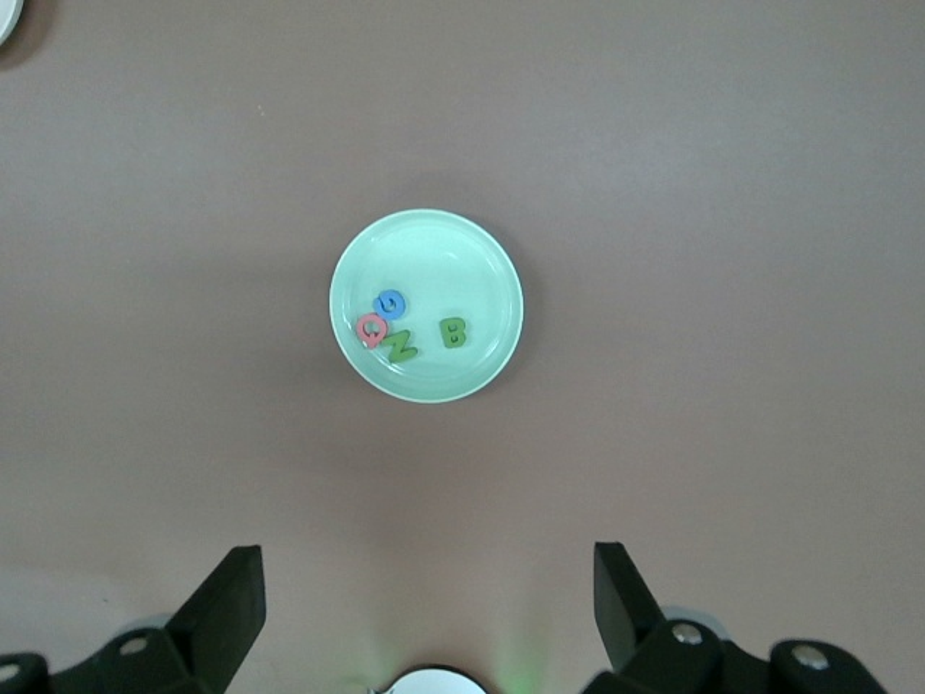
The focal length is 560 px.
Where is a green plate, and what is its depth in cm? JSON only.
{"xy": [451, 339], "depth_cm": 59.1}
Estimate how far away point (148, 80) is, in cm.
56.8
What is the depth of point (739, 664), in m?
0.102
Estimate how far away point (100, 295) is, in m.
0.633
